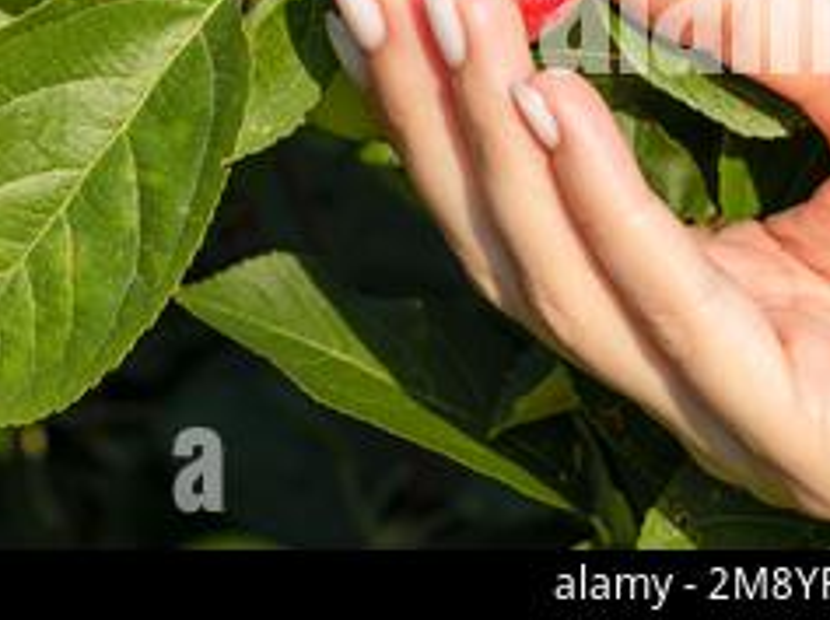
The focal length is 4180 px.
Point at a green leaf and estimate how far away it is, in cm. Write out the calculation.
Location: (390, 366)
Edges: (218, 274), (579, 485)
Apparent size = sqrt((579 - 218)**2 + (485 - 274)**2) = 418 px
True size ~ 8.3 cm
Depth = focal length * true size / apparent size = 4180 * 8.3 / 418 = 83.0 cm
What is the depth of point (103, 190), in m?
0.759
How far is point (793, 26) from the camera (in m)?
0.749
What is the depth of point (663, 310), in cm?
72.1
